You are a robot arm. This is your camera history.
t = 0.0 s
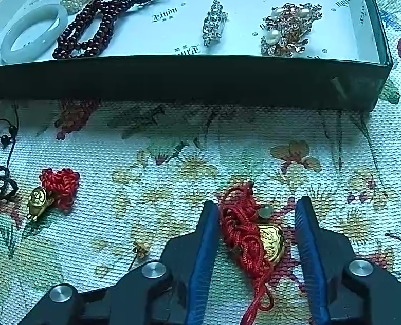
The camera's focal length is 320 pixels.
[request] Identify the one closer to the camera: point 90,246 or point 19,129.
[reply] Point 90,246 is closest.
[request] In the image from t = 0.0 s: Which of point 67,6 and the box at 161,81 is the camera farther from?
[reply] Point 67,6 sits farther back.
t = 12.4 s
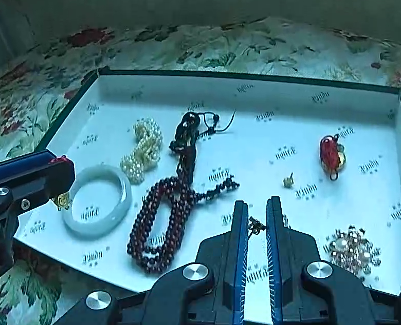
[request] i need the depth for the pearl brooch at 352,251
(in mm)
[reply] 183 mm, roughly.
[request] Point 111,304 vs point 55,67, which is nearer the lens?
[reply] Point 111,304 is in front.
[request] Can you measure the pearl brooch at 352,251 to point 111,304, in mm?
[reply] 164 mm or so.
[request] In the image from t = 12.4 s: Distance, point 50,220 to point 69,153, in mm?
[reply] My estimate is 80 mm.
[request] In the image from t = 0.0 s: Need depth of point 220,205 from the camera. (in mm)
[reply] About 132 mm.
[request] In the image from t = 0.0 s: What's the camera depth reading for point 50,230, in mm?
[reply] I'd estimate 146 mm.
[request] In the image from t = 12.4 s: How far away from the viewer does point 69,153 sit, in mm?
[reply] Depth: 318 mm.
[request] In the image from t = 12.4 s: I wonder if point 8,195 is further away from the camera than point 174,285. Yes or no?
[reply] Yes.
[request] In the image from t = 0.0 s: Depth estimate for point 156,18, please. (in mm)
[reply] Roughly 205 mm.
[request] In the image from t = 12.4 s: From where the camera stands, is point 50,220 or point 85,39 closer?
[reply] Point 50,220 is nearer the lens.
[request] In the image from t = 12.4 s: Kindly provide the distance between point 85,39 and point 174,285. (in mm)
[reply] Best guess: 563 mm.
